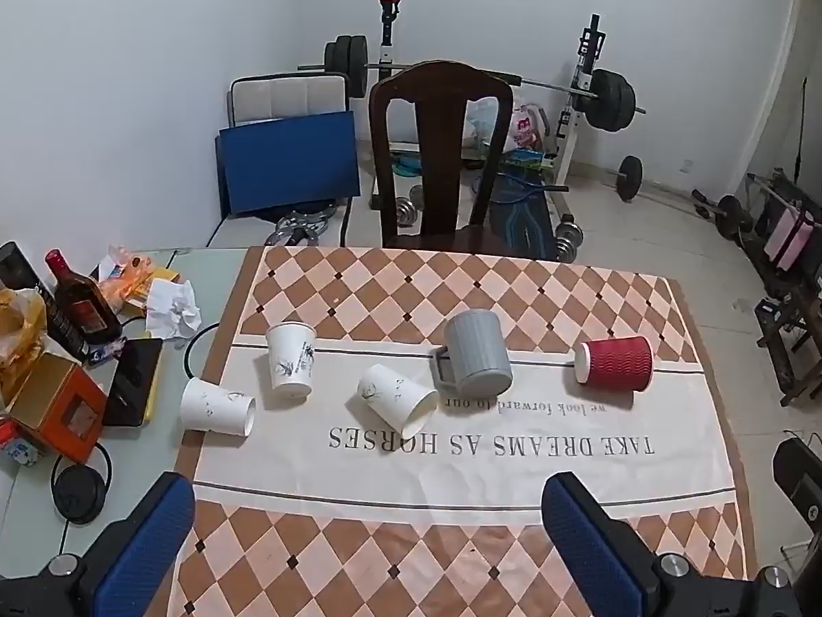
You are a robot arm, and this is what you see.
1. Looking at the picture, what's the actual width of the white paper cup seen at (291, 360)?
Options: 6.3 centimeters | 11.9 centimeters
6.3 centimeters
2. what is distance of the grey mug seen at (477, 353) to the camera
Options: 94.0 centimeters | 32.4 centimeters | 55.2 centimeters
55.2 centimeters
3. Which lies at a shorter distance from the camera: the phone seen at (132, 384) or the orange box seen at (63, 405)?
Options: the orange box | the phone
the orange box
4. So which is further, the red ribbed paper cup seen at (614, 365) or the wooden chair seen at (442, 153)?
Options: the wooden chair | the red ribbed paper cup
the wooden chair
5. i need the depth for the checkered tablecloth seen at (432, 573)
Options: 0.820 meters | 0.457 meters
0.457 meters
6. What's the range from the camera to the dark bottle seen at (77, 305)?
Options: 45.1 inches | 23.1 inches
23.1 inches
